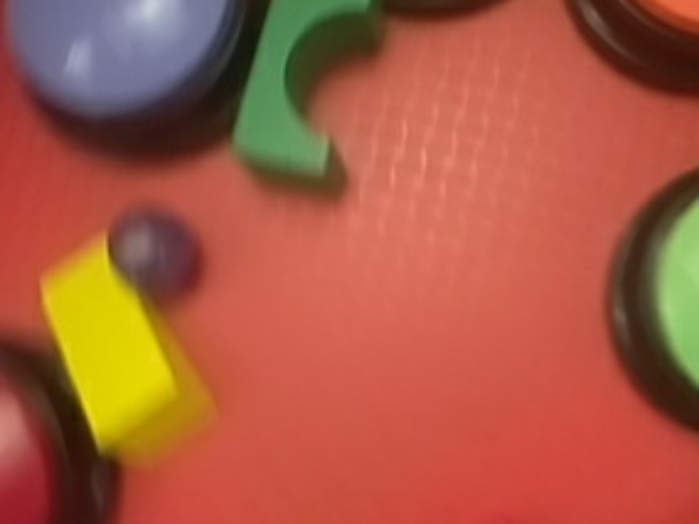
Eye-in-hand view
Roughly how long would you say the yellow block at (143, 394) is?
About 2.6 in.
Before I pick it up, is the yellow block at (143, 394) wider than 0.57 in? Write 1 for yes and 0 for no.
1
